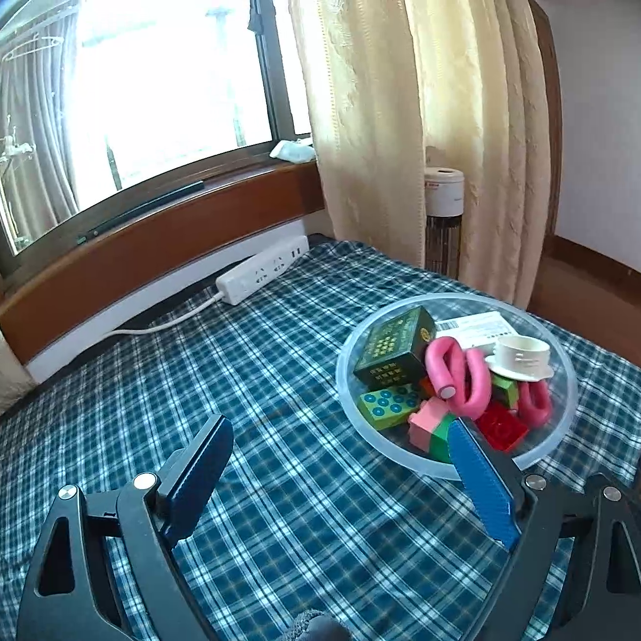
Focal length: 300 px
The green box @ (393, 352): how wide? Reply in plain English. A gripper closing on the green box @ (393, 352) needs an opening of about 8.0 centimetres.
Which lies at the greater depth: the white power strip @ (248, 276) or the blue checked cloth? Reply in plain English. In terms of distance to the camera, between the white power strip @ (248, 276) and the blue checked cloth the larger belongs to the white power strip.
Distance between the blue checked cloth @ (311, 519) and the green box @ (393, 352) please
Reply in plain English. A straight line from the blue checked cloth @ (311, 519) to the green box @ (393, 352) would be 14.9 centimetres long.
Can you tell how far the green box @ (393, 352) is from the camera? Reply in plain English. The distance between the camera and the green box @ (393, 352) comes out to 25.0 centimetres.
